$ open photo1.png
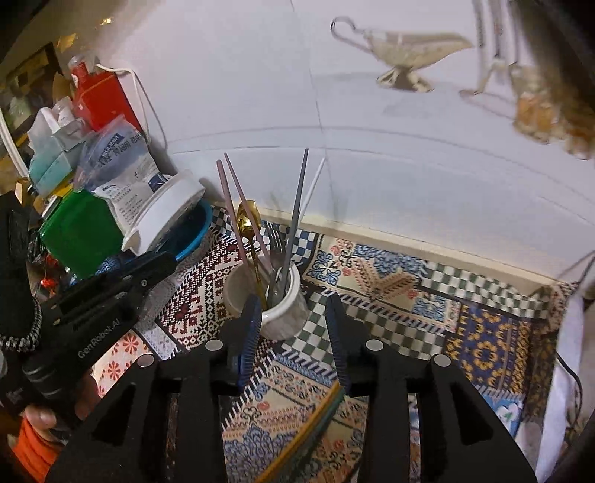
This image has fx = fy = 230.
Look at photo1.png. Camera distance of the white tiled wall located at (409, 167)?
About 0.228m
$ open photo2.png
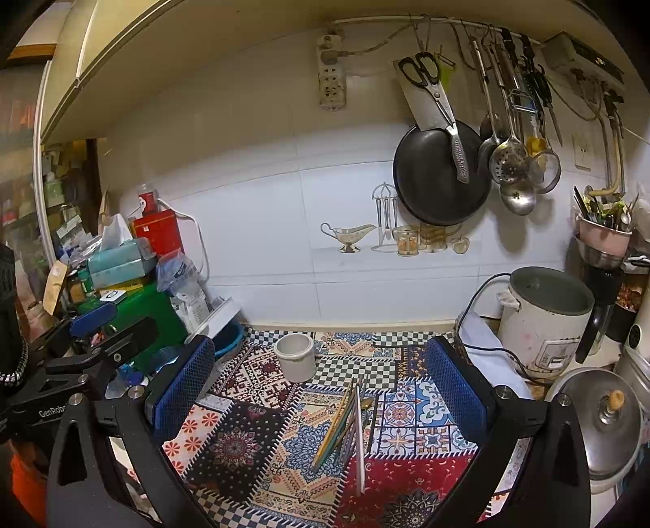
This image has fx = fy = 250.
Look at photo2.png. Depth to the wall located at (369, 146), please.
About 0.511m
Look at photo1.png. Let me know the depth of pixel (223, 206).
About 0.462m
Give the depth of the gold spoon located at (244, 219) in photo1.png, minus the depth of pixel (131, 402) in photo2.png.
0.215m
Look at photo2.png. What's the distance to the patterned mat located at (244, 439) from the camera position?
About 0.401m
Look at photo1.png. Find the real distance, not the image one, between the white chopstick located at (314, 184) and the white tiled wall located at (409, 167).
About 0.131m
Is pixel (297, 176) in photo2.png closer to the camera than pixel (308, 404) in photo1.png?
Nope
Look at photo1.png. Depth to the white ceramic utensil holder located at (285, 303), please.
About 0.233m
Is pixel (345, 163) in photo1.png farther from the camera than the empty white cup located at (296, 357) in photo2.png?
Nope
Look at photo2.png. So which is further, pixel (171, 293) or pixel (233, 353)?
Pixel (233, 353)
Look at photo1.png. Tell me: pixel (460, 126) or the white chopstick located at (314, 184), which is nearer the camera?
Pixel (460, 126)
